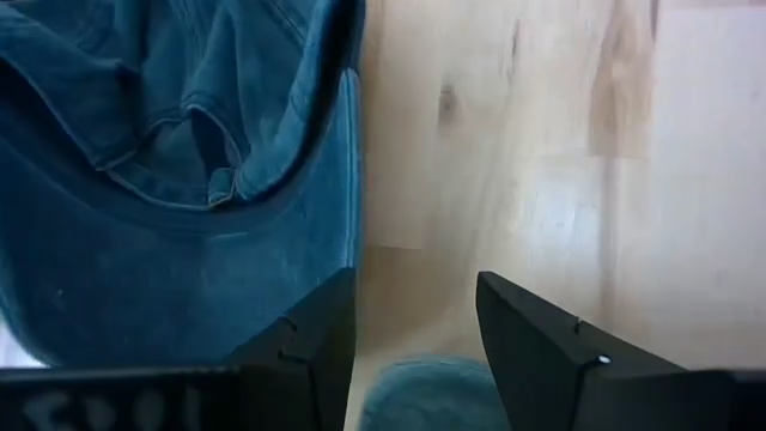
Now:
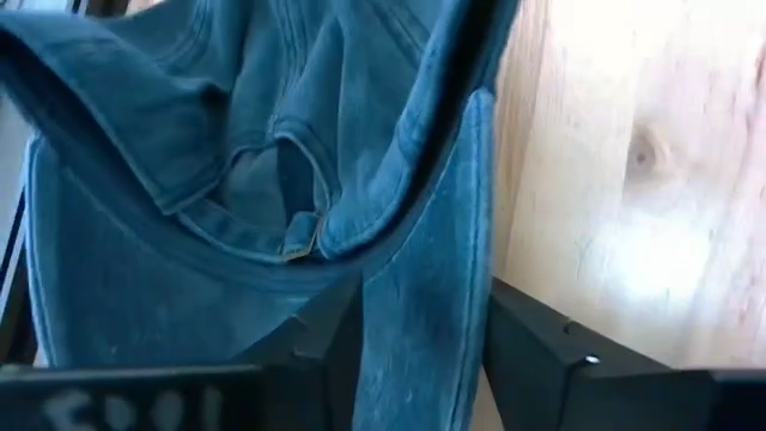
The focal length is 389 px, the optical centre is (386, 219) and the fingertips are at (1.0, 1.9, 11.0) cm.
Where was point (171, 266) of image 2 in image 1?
[108, 218]
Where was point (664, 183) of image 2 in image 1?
[462, 124]
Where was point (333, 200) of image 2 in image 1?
[244, 155]
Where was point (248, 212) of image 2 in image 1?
[171, 172]
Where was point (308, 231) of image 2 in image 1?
[227, 182]
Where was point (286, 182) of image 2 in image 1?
[202, 144]
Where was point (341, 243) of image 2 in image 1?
[258, 186]
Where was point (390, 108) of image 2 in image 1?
[281, 78]
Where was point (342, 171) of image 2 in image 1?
[249, 131]
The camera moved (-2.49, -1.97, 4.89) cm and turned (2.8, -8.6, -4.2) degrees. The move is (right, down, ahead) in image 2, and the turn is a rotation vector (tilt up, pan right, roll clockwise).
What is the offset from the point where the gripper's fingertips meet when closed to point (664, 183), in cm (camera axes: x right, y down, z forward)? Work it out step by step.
Match in image 1: (462, 124)
Lens distortion: small
Corrected for the turn = (462, 124) rotated by (-2.8, 8.6, 4.2) degrees = (530, 148)
Shift in x = 530 - 664 = -134 px
Pixels from centre = 530 - 386 = 144 px
Depth = (focal length * move right - pixels from centre * move ahead) / shift = (389 * (-2.49) - 144 * 4.89) / (-134) = (-968.61 - 704.16) / (-134) = -1672.77 / (-134) = 12.5 cm
Right of the camera ≈ 9.1 cm
Down from the camera ≈ -1.2 cm
Offset = (right, down, depth) - fingertips = (9.1, -1.2, 12.5) - (1.0, 1.9, 11.0) = (8.1, -3.1, 1.5) cm
If I closed now, would that point be between the fingertips? no
